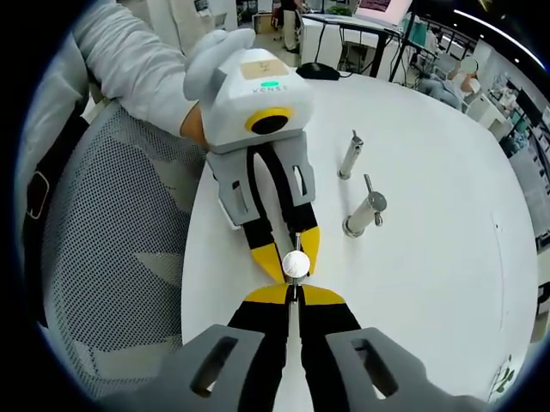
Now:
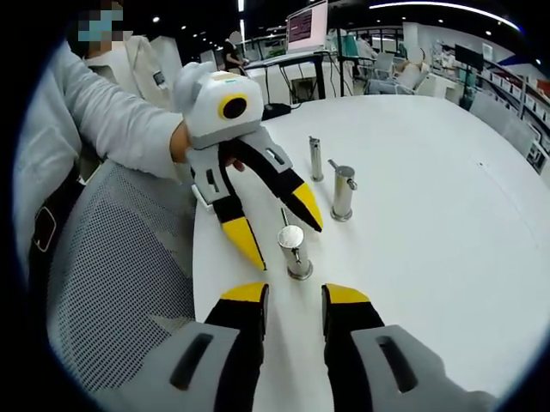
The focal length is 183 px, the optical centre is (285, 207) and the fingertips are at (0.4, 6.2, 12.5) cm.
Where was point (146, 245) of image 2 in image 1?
[144, 185]
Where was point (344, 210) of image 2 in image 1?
[356, 228]
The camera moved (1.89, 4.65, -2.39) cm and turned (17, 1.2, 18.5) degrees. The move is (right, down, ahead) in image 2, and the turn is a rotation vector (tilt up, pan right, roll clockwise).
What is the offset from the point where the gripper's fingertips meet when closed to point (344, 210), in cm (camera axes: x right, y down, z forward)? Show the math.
Match in image 1: (356, 228)
Lens distortion: small
Corrected for the turn = (356, 228) rotated by (-17, -1.2, -18.5) degrees = (368, 260)
Shift in y = 260 - 210 = 50 px
Pixels from centre = 260 - 207 = 53 px
Depth = (focal length × move down - pixels from centre × move ahead) / shift = (183 × 4.65 - 53 × (-2.39)) / 50 = (850.95 - (-126.67)) / 50 = 977.62 / 50 = 19.6 cm
Right of the camera ≈ 6.5 cm
Down from the camera ≈ 0.3 cm
From the fingertips = (right, down, depth) - fingertips = (6.5, 0.3, 19.6) - (0.4, 6.2, 12.5) = (6.1, -5.9, 7.1) cm
Would closing now pinch that exact spot? no
